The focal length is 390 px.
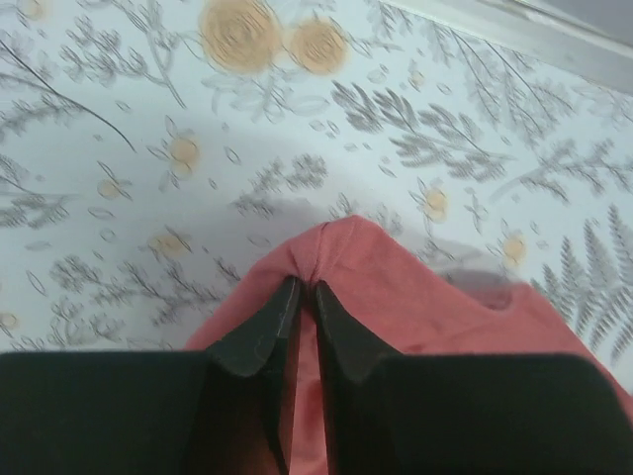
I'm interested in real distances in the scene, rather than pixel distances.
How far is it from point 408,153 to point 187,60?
4.94 inches

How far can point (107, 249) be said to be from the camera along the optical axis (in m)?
0.195

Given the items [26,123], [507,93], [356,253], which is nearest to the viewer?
[356,253]

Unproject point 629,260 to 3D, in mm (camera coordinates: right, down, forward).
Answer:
(202, 12, 241)

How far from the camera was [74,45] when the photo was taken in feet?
0.606

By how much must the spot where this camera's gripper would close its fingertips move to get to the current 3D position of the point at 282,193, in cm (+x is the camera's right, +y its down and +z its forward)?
(-1.3, -4.3, 5.6)

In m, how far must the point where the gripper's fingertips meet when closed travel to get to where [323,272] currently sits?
0.010

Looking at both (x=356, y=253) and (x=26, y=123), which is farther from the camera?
(x=26, y=123)

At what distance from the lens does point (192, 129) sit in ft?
0.644

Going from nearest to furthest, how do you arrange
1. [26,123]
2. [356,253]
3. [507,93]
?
[356,253]
[26,123]
[507,93]

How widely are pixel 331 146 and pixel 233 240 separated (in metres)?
0.072

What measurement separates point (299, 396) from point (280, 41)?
17.6 centimetres

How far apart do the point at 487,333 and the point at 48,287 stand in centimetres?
23.7

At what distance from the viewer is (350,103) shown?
0.207 metres

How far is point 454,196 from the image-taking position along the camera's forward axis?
22.0cm

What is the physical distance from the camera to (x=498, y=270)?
228mm

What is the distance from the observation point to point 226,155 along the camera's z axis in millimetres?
200

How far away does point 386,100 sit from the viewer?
8.25 inches

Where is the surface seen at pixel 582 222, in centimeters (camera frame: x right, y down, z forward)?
(16.7, -1.2, 23.4)

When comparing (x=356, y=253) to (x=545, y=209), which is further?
(x=545, y=209)

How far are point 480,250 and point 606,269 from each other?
88mm

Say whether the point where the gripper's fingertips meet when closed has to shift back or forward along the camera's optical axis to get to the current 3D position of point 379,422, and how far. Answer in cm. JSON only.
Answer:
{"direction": "back", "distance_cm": 10.8}

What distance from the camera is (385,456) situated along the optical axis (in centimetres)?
4.1

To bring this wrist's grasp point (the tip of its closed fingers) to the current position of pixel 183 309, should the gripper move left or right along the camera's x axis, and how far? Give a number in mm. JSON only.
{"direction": "left", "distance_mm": 64}

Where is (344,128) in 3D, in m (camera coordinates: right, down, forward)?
(0.019, -0.060, 0.208)

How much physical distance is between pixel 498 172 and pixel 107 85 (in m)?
0.215
